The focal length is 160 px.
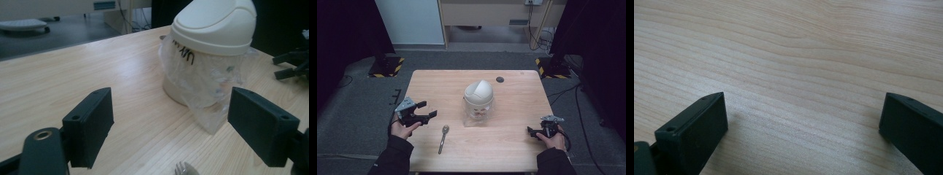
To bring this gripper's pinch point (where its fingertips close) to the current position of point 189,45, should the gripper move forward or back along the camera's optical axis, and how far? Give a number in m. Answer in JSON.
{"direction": "forward", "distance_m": 0.120}

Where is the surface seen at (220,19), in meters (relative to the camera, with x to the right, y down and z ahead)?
(0.090, -0.094, 0.216)

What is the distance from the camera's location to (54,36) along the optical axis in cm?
162.6

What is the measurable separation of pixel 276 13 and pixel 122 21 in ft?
4.603

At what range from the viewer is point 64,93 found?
29.9 centimetres

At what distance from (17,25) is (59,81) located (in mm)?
1679

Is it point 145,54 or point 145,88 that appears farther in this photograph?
point 145,54

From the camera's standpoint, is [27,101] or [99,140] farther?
[27,101]

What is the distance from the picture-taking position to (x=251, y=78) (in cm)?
41.8

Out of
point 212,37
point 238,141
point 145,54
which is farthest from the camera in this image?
point 145,54

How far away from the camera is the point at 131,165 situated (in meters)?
0.216

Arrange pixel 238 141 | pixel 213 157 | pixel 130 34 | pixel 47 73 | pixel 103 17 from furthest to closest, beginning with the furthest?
pixel 103 17 → pixel 130 34 → pixel 47 73 → pixel 238 141 → pixel 213 157

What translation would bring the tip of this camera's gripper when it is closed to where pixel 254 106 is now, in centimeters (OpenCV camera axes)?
(4.0, 0.2, -3.5)

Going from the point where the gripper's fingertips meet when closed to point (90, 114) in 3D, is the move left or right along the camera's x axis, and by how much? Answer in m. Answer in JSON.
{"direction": "left", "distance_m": 0.038}

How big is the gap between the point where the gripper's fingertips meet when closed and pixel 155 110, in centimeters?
18.5

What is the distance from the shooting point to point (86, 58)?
39.3 cm

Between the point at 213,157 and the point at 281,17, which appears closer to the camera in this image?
the point at 213,157

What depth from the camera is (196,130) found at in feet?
0.894

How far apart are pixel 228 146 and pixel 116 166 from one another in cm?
17.9

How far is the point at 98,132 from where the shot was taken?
0.253ft

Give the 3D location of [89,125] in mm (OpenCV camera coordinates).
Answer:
(-28, 16, 68)

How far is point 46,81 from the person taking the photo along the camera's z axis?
315 mm

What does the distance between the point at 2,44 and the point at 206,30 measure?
6.177 feet

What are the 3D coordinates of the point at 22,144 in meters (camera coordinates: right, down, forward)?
(-0.185, 0.080, 0.220)

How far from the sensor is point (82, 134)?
0.210 ft

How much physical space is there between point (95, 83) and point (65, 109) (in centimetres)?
7.9

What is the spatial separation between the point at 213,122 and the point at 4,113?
1.148ft
